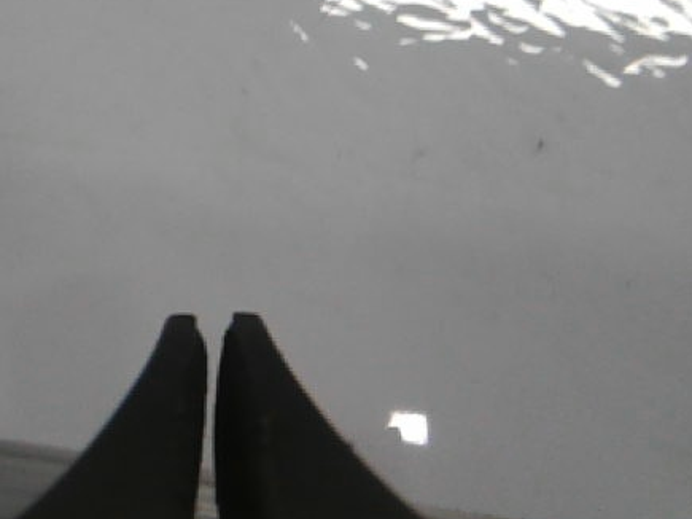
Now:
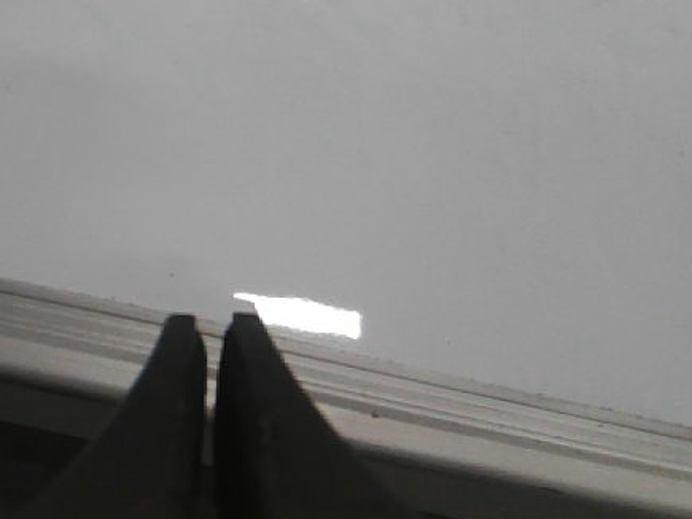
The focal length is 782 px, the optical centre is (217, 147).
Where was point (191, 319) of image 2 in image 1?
on the gripper
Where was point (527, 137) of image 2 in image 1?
[486, 277]
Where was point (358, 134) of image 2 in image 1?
[332, 283]
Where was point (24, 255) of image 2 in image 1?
[32, 416]
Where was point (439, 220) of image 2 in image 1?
[413, 360]
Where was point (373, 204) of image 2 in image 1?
[350, 348]
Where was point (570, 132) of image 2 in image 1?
[524, 271]
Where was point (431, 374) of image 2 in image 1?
hidden
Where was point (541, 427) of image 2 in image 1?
out of view
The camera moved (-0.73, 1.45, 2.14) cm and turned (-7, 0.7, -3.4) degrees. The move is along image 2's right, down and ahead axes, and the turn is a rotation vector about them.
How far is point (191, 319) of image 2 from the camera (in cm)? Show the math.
Same point in image 1: it moves with the camera, so can't triangulate
Depth ≈ 11.0 cm
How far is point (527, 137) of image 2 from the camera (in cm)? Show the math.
Same point in image 1: (486, 277)
Lens distortion: small
Without the rotation = (486, 277) rotated by (7, -0.7, 3.4) degrees = (467, 195)
Disparity in x = 467 − 527 = -60 px
Pixels from centre = 467 − 217 = 250 px
Depth = (focal length × move right − pixels from centre × move ahead) ÷ disparity = (782 × (-0.73) − 250 × 2.14) ÷ (-60) = (-570.86 − 535) ÷ (-60) = -1105.86 ÷ (-60) = 18.4 cm
